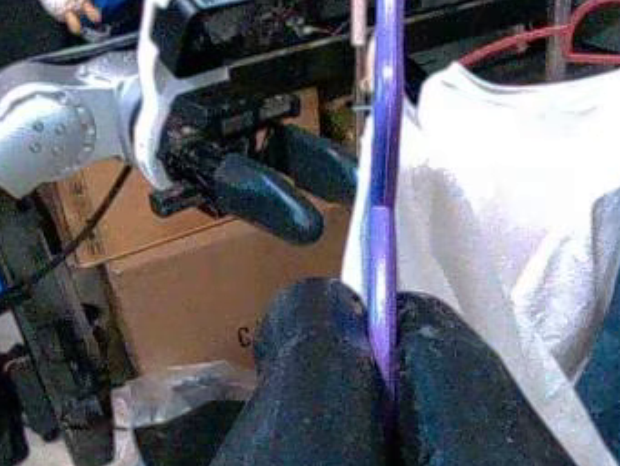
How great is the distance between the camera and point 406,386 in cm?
7.3

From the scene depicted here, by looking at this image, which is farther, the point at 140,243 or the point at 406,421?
the point at 140,243

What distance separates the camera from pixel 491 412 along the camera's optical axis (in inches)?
2.68

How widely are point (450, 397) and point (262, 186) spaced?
25.8 cm

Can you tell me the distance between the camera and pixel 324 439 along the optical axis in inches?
2.50

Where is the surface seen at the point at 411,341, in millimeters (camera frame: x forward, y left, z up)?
(79, -11, -12)

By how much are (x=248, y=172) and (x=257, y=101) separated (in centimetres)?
5.8

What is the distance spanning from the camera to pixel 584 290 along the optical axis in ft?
1.837

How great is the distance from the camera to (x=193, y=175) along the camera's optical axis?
35.8 cm

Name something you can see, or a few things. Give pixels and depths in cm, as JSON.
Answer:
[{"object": "thin purple bar", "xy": [386, 91], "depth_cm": 9.9}]

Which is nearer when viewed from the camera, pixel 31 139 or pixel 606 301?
pixel 31 139

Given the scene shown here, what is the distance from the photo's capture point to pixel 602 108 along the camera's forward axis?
66.9 centimetres

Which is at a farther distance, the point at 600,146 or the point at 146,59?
the point at 600,146

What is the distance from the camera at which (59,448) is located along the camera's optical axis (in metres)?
1.314

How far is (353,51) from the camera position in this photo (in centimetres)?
106.3

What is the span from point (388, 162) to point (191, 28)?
0.883 ft

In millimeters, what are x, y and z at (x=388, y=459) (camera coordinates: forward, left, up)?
(68, -7, -21)

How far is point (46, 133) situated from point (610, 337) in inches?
16.40
